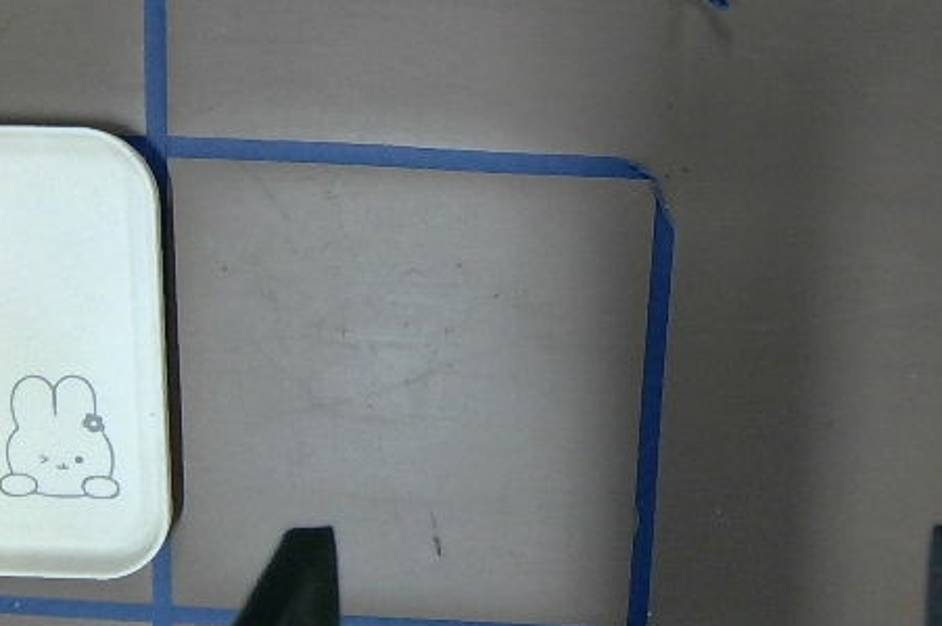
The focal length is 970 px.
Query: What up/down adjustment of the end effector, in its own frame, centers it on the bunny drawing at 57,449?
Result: down 10.2 cm
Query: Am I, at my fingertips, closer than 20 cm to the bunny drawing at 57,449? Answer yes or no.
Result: no
